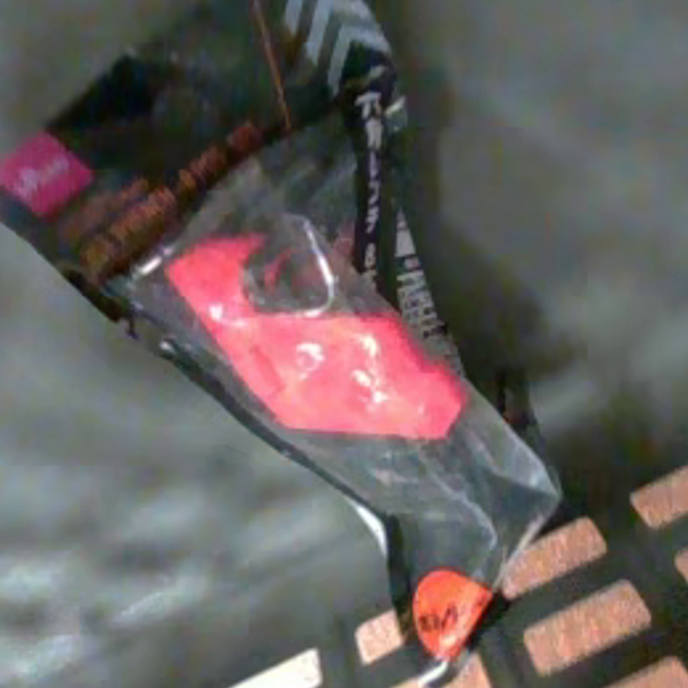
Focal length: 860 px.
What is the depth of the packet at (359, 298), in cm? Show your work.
Physical size ~ 11.7 cm
Edge pixels: (132, 54), (554, 507)
Size in pixels = sqrt((554 - 132)**2 + (507 - 54)**2) = 619 px
Distance = focal length * physical size / size in pixels = 860 * 11.7 / 619 = 16.3 cm
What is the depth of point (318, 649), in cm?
19.8
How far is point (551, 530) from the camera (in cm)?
20.2
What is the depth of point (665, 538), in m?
0.188
